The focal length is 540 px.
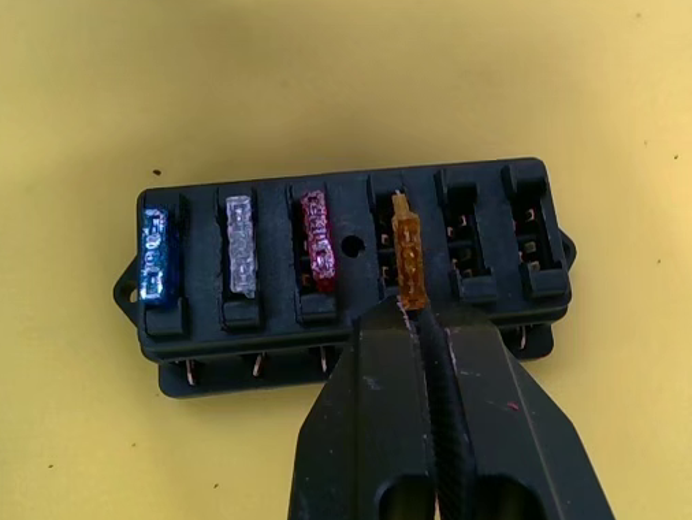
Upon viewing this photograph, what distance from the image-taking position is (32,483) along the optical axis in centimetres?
12.0

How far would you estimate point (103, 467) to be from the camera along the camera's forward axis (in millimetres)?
121

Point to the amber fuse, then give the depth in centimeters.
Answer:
(405, 253), 10.7 centimeters

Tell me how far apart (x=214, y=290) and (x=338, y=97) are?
0.069 m

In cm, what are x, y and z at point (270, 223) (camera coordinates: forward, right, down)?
(11.7, -1.6, -0.8)

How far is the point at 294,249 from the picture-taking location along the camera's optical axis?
0.116 metres

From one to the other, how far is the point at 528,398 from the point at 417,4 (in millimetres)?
133

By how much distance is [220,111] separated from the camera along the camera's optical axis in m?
0.150

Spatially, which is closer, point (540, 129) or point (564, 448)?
point (564, 448)

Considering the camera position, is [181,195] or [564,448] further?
[181,195]

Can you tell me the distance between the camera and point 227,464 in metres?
0.121

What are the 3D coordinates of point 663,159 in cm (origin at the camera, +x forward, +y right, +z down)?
(14.7, 8.9, -2.8)

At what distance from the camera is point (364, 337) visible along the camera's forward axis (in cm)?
7.8

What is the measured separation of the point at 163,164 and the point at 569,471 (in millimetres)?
123

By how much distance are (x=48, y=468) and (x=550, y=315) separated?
0.380 ft

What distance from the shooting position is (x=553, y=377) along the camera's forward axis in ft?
0.423

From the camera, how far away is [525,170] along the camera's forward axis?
11.6 centimetres

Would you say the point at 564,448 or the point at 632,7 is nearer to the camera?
the point at 564,448
